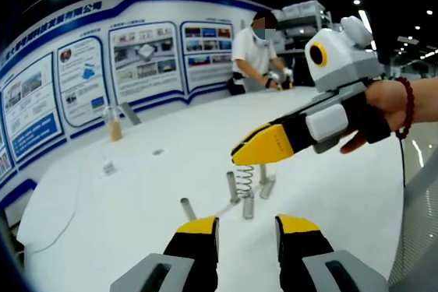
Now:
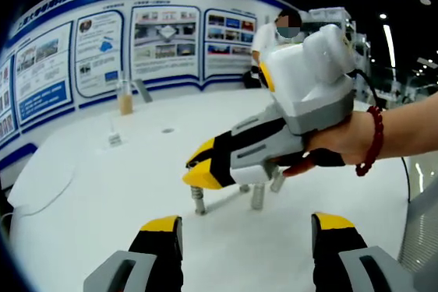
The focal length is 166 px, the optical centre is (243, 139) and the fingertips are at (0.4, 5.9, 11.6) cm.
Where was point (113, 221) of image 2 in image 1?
[120, 246]
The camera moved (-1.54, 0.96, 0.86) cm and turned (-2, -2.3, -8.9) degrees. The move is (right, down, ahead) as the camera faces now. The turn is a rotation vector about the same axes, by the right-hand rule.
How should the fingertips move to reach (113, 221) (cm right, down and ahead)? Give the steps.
Same point in image 1: (120, 246)
Lens distortion: too large to triangulate
Depth ~ 16.4 cm
Right of the camera ~ -19.1 cm
Down from the camera ~ 12.1 cm
Offset = (right, down, depth) - fingertips = (-19.1, 12.1, 16.4) - (0.4, 5.9, 11.6) = (-19.5, 6.2, 4.8) cm
Between the fingers? no
